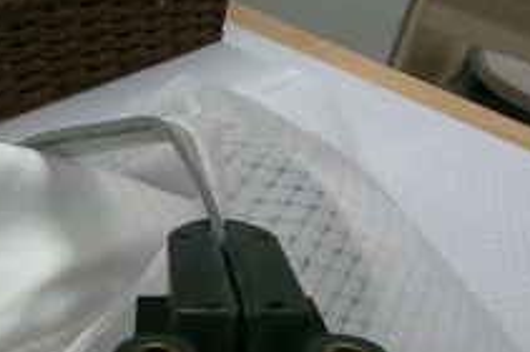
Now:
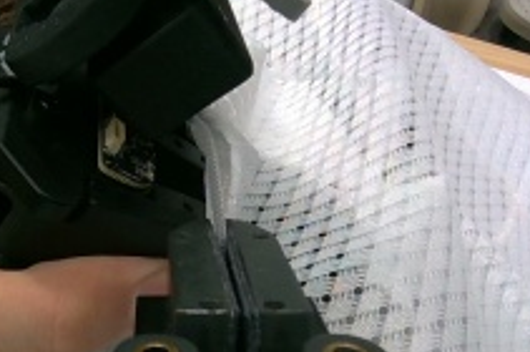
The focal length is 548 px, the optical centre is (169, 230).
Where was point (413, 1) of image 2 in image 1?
[398, 46]
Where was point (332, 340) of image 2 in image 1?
on the gripper
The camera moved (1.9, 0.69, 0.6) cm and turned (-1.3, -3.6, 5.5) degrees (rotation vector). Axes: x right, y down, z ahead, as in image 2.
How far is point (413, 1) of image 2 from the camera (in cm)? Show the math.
In image 1: (398, 46)
Lens distortion: small
With the camera's turn undone = (398, 46) rotated by (1.3, 3.6, -5.5) degrees = (421, 3)
Parallax in x = 421 - 413 = 8 px, too small to triangulate
Depth by eye ≈ 130.4 cm
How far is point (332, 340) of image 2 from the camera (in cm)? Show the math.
In image 1: it moves with the camera, so can't triangulate
Depth by eye ≈ 7.4 cm
